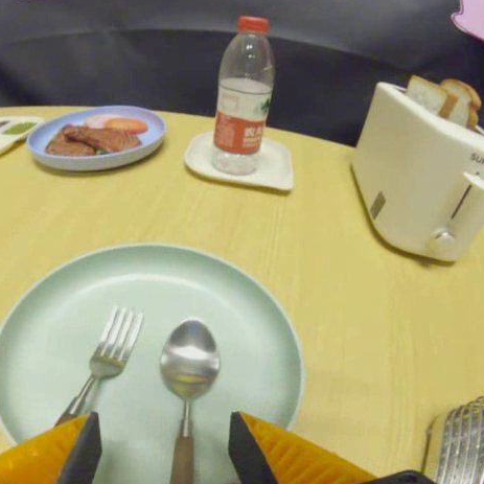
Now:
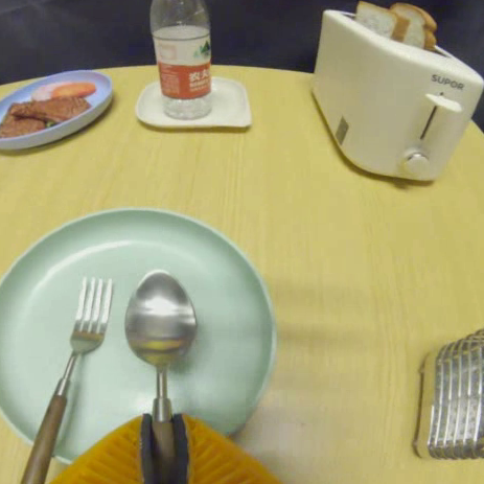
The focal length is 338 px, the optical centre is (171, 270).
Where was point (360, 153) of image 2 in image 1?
[391, 228]
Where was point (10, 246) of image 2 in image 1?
[40, 260]
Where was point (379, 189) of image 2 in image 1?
[405, 266]
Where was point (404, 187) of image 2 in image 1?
[427, 266]
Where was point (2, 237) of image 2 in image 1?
[33, 250]
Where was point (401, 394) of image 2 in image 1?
[406, 454]
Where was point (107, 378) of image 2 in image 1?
[123, 406]
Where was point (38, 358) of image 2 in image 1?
[52, 370]
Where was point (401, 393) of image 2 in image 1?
[407, 453]
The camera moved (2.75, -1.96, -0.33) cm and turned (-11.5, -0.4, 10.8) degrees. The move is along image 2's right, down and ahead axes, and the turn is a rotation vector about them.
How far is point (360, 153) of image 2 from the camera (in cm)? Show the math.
Match in image 1: (391, 228)
Lens distortion: too large to triangulate
Estimated depth ≈ 28.3 cm
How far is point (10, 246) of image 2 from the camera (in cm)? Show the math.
Match in image 1: (40, 260)
Lens distortion: too large to triangulate
Estimated depth ≈ 28.5 cm
